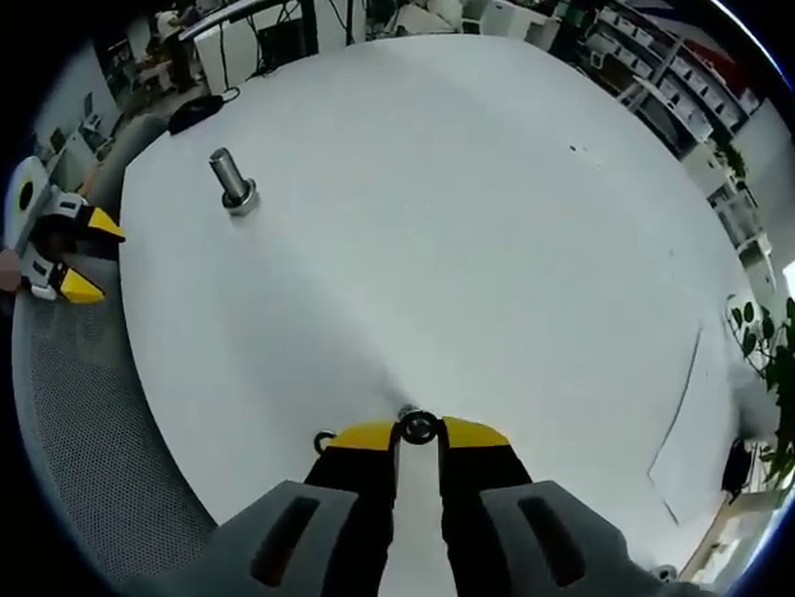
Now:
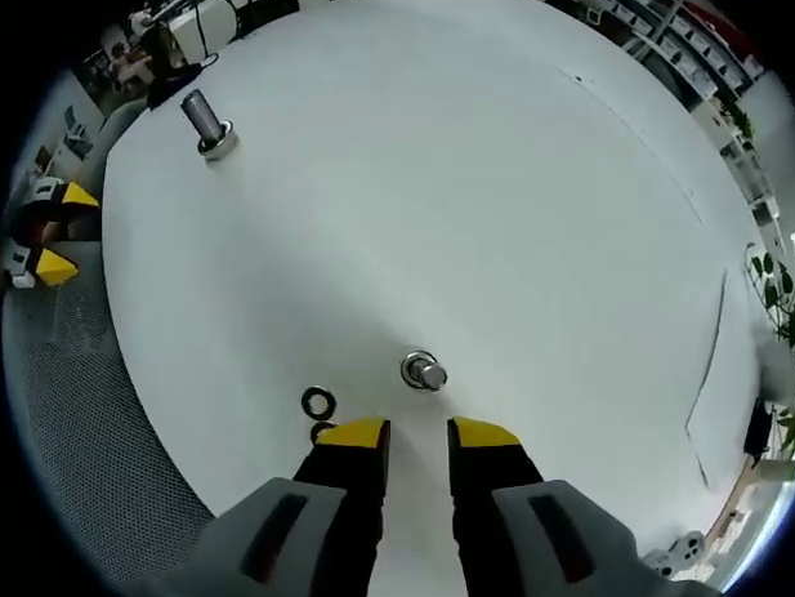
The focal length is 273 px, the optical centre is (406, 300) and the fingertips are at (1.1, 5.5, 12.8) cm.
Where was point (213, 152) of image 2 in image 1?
[236, 209]
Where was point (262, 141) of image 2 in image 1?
[281, 198]
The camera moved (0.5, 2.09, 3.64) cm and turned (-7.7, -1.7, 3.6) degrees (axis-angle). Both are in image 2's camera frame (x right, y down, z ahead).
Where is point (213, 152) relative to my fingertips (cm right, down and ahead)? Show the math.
Same point in image 1: (236, 209)
Lens distortion: too large to triangulate
Estimated depth ≈ 15.7 cm
Right of the camera ≈ -16.0 cm
Down from the camera ≈ -12.2 cm
Offset = (right, down, depth) - fingertips = (-16.0, -12.2, 15.7) - (1.1, 5.5, 12.8) = (-17.1, -17.7, 2.9) cm
If I closed now, would that point be between the fingertips? no
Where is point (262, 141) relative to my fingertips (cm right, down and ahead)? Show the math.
Same point in image 1: (281, 198)
Lens distortion: too large to triangulate
Estimated depth ≈ 17.3 cm
Right of the camera ≈ -11.9 cm
Down from the camera ≈ -13.2 cm
Offset = (right, down, depth) - fingertips = (-11.9, -13.2, 17.3) - (1.1, 5.5, 12.8) = (-13.0, -18.7, 4.5) cm
If I closed now, would that point be between the fingertips? no
